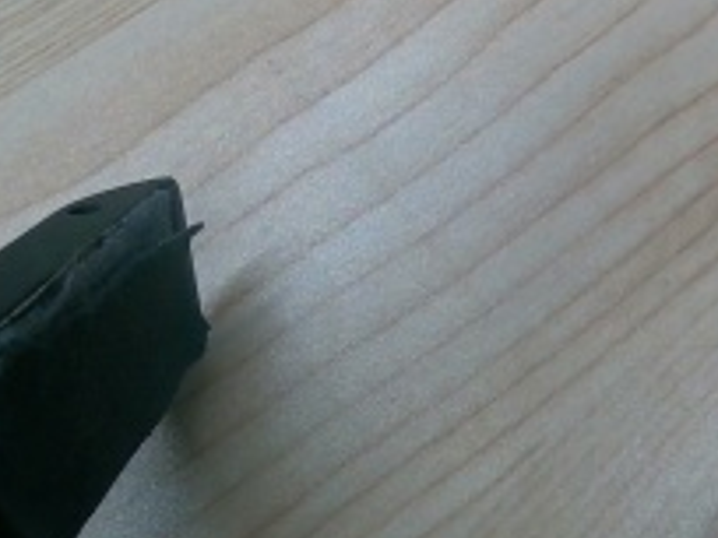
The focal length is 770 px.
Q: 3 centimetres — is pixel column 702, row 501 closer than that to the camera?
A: no
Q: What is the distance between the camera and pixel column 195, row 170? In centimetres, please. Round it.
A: about 11 centimetres
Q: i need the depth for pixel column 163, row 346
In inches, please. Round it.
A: about 3 inches
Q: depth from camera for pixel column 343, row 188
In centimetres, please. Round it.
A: about 11 centimetres
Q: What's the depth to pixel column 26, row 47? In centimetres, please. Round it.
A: about 12 centimetres
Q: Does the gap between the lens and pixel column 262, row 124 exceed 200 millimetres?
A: no
